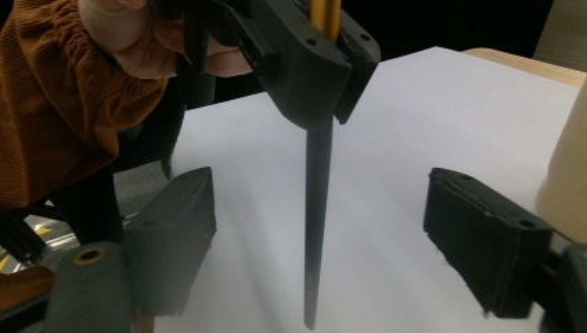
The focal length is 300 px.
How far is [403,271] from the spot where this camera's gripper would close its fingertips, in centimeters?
13.4

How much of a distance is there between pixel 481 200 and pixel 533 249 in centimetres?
1.5

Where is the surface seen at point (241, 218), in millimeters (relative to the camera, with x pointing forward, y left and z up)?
(275, 47, -48)

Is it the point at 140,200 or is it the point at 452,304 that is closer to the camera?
the point at 452,304

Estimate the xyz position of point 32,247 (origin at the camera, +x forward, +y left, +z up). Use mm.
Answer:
(1067, 931, -293)

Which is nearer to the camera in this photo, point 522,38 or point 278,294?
point 278,294

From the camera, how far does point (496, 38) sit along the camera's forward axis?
1050mm

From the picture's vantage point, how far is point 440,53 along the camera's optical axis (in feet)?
1.750

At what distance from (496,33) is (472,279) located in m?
1.266

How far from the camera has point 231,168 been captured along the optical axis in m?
0.343

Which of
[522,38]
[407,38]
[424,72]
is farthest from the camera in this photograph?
[522,38]

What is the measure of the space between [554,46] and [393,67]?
1.288m

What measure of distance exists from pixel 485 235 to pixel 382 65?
19.90 inches

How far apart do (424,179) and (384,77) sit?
0.866 ft

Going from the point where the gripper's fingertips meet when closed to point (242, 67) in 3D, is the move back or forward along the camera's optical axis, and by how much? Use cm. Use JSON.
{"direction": "forward", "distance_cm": 5.1}

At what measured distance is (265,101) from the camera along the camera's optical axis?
482 mm

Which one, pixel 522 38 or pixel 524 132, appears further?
pixel 522 38

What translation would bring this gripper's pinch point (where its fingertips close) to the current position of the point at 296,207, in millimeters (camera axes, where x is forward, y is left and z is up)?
(163, 5, -32)

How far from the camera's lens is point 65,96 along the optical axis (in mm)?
210

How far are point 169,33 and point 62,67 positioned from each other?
0.362 ft

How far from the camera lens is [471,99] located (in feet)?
1.259

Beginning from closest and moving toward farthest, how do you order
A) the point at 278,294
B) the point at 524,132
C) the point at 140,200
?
the point at 278,294
the point at 524,132
the point at 140,200

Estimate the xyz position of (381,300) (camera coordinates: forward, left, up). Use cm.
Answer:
(19.3, -5.7, -8.7)

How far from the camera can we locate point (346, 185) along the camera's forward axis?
28.9cm

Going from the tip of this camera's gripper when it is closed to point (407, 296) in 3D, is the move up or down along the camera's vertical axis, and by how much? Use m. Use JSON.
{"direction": "down", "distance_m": 0.078}

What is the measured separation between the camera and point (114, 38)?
0.562 ft

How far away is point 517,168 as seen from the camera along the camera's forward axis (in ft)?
0.886
